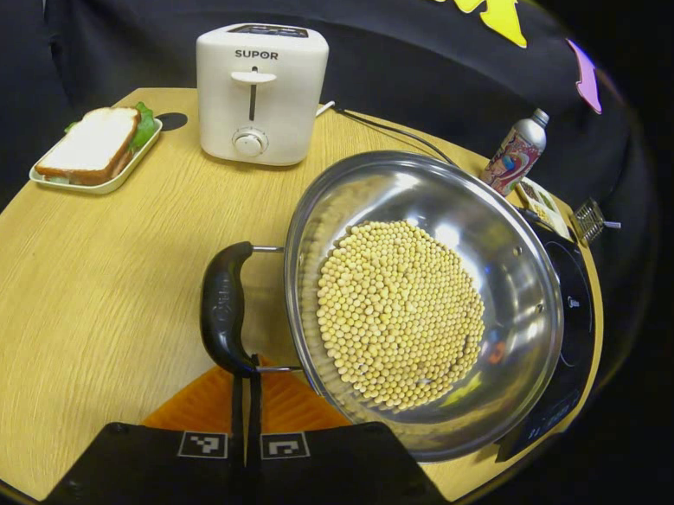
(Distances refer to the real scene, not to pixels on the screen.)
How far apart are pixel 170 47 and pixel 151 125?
1.087 feet

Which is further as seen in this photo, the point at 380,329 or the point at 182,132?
the point at 182,132

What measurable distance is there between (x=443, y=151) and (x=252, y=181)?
1.175 ft

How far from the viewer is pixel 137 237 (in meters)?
0.184

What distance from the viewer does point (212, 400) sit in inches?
3.58

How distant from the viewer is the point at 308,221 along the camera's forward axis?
17.6cm

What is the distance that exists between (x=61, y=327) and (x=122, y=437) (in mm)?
154

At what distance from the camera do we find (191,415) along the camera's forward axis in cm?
7.7

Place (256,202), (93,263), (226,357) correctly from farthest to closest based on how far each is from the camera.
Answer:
1. (256,202)
2. (93,263)
3. (226,357)

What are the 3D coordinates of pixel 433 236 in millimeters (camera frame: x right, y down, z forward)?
(101, -17, 273)

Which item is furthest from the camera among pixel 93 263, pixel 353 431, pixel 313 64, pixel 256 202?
pixel 256 202

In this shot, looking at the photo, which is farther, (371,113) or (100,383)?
(371,113)

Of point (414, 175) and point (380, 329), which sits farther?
point (414, 175)

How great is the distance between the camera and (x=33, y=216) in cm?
14.8

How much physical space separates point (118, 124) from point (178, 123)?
93 mm

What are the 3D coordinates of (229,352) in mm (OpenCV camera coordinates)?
(-43, 49, 104)

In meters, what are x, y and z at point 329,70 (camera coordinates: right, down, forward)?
(0.017, -0.406, 0.444)

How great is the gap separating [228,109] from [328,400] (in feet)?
0.839

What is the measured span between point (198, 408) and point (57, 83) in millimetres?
772

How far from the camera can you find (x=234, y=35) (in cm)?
15.1

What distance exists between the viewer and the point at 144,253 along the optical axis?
18.0 centimetres

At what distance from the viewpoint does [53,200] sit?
0.166m

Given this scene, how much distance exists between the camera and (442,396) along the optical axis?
7.44 inches
